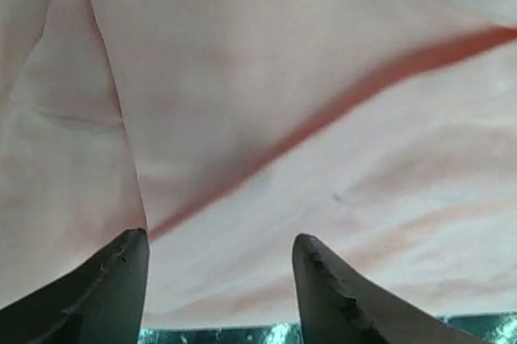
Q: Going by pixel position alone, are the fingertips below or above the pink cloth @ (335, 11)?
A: Below.
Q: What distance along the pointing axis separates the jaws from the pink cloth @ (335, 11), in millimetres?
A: 56 millimetres.
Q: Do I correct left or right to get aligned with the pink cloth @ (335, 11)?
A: Right.
